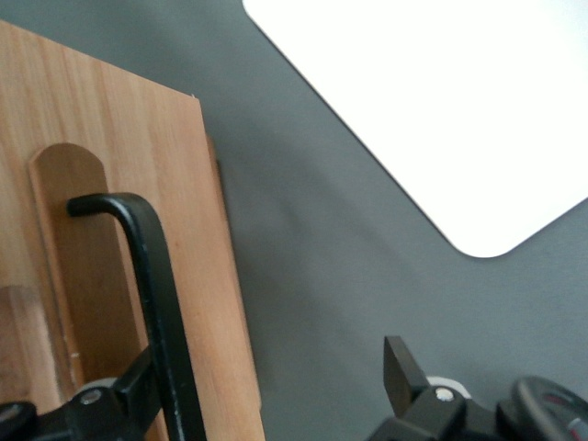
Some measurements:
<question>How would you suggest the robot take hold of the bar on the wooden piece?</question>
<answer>Close the jaws around the long straight part of the bar, keeping them clear of the wood, and pull gently.</answer>
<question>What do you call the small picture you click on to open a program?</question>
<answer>An icon</answer>
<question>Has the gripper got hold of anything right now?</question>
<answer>It doesn't seem to be gripping anything, though its left jaw is right by the handle on the wooden piece.</answer>
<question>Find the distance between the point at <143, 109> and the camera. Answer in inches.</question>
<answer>7.1 inches</answer>
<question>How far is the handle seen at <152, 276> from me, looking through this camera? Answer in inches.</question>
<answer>4.3 inches</answer>
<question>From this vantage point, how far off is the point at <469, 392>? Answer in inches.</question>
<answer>14.0 inches</answer>
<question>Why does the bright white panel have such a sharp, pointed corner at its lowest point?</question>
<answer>That corner isn't sharp or pointed; it is smoothly rounded.</answer>
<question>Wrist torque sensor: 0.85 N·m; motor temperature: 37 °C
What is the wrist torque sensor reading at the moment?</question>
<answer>The wrist torque sensor reads 0.85 N·m.</answer>
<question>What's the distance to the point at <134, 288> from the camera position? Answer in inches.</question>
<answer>6.0 inches</answer>
